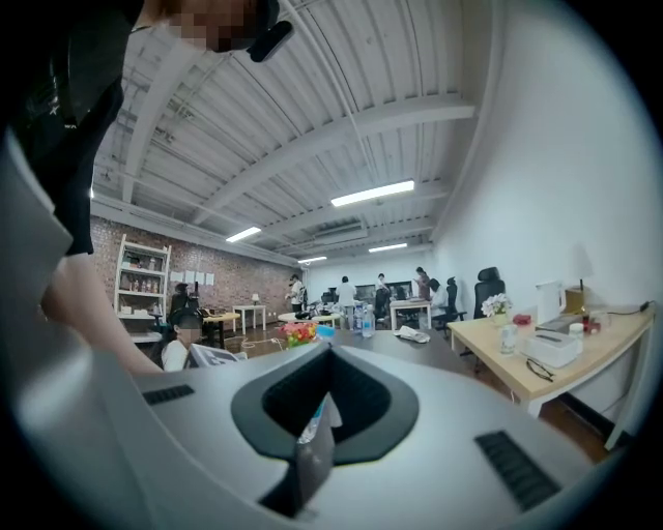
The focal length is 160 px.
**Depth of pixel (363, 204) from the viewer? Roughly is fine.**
approximately 3.1 m

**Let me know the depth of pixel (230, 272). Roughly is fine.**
approximately 4.3 m

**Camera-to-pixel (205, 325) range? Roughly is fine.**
approximately 2.3 m

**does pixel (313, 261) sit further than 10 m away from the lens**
no

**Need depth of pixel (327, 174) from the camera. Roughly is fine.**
approximately 2.5 m

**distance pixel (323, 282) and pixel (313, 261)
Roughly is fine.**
approximately 0.9 m

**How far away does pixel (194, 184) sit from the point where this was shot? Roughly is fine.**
approximately 2.2 m

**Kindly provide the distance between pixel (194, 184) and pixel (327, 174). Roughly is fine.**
approximately 2.5 m

